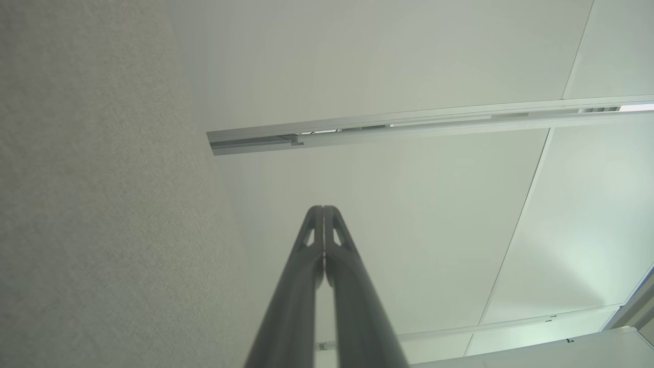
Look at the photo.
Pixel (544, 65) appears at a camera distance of 25.0 inches.
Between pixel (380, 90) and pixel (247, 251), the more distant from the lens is pixel (247, 251).
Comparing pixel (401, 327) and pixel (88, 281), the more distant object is pixel (401, 327).
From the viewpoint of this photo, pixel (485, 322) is 44.0 inches away.
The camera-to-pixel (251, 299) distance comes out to 19.3 inches.
